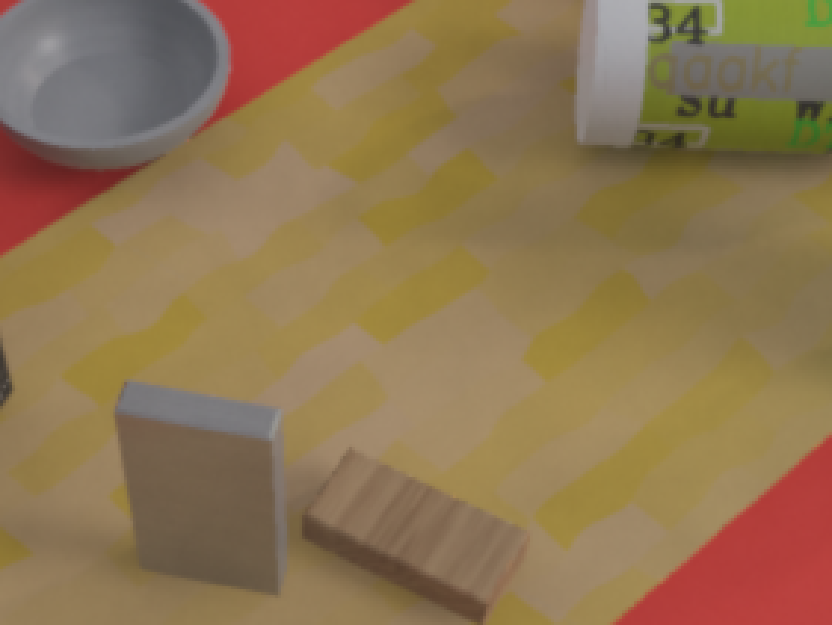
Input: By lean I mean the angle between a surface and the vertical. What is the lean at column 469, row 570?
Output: 90°
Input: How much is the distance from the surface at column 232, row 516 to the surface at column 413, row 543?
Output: 0.052 m
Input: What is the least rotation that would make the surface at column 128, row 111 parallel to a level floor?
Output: 0°
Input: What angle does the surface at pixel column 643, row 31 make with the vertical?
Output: 60°
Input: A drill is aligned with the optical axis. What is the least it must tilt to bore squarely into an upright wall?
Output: 49°
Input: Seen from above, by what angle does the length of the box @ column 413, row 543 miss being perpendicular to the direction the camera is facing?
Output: 28°
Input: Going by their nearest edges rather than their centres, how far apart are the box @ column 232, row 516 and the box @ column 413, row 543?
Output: 0.010 m
